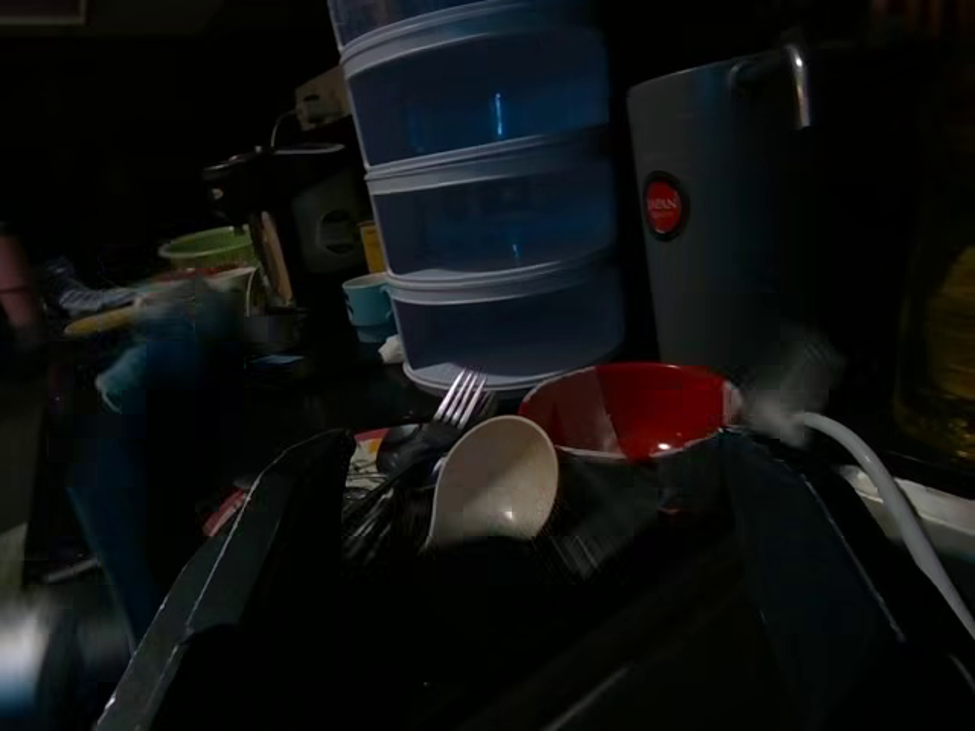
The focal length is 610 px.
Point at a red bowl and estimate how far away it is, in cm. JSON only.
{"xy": [637, 411], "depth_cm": 40.8}
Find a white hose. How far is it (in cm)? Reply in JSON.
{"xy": [916, 539], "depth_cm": 34.8}
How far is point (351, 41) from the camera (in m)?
0.515
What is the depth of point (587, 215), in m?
0.605
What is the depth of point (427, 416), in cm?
56.4
